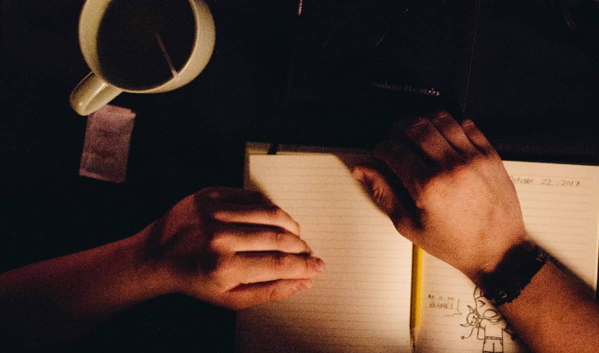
is the wristwatch closer than 50 centimeters to the camera
Reply YES or NO.
YES
How far into the scene is the spot at (390, 279), counting from the camera? (in centimetres) Number only.
35.8
Quick one: depth of the tea bag paper tag? (in centimetres) Number only.
37.1
What depth would a depth sensor at the camera report for the spot at (86, 289)? (in centimetres) Number only.
33.3
Distance from the wristwatch at (512, 272) to the tea bag paper tag at (107, 143)? (in centimetres) Number only.
32.7
How far is the spot at (390, 279) from the spot at (86, 289)? (in centimetres) Number only.
22.6
Say the depth of the spot at (398, 153). (in centimetres) Number only.
34.0
What distance is the spot at (183, 106) from the camera at? (in centimetres) Number only.
37.5
